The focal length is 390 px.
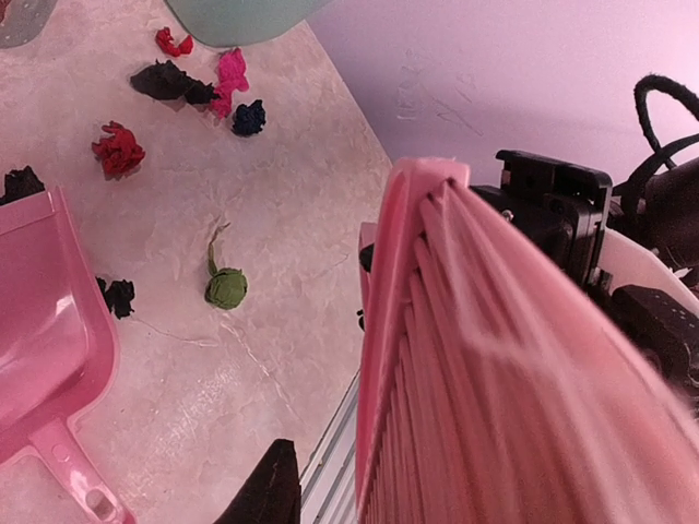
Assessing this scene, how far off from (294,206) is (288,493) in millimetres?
350

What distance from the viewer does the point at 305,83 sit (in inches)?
19.44

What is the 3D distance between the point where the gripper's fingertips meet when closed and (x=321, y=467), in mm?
283

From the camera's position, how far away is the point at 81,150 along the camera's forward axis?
0.752 ft

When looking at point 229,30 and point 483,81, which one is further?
point 483,81

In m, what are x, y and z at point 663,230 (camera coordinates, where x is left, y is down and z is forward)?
(-0.163, -0.017, 0.155)

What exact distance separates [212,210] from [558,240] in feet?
0.904

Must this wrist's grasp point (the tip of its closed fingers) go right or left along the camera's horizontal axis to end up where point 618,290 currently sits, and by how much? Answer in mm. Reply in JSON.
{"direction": "right", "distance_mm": 93}

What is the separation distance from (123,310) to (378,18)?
59.9 cm

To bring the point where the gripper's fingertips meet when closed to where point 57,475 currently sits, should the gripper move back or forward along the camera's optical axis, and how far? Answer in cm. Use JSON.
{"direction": "forward", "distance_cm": 5.5}

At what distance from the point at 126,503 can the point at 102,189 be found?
221mm

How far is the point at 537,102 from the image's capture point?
550mm

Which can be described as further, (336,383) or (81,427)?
(336,383)

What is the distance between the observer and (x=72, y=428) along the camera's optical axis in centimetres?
16.1

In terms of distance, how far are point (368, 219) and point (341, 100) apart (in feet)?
0.645

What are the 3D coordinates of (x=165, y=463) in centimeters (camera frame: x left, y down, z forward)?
(12.9, 13.9, 22.2)

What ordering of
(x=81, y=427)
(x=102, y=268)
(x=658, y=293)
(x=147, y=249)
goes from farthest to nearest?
(x=147, y=249) → (x=102, y=268) → (x=81, y=427) → (x=658, y=293)

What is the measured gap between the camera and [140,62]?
284 mm

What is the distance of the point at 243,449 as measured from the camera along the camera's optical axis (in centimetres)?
27.6

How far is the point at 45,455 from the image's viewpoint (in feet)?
0.483

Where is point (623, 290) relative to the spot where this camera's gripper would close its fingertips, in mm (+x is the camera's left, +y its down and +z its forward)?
(-93, -41, 16)

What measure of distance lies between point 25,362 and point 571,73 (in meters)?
0.737

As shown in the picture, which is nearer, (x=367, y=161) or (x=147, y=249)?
(x=147, y=249)

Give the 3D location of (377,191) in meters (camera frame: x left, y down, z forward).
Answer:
(-0.039, -0.105, 0.565)

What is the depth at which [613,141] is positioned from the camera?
527 mm

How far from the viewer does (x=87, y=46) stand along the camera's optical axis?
241 millimetres

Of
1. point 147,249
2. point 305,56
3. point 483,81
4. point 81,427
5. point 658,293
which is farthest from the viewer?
point 483,81
